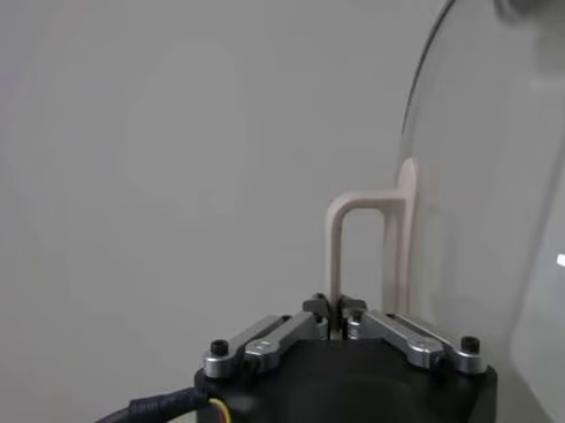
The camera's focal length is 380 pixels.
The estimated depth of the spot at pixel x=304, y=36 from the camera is 52.5 cm.
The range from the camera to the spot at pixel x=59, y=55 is 60.1 cm.
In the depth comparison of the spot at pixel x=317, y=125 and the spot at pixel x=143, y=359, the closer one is the spot at pixel x=317, y=125.
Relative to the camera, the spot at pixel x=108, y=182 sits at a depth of 63.3 cm.
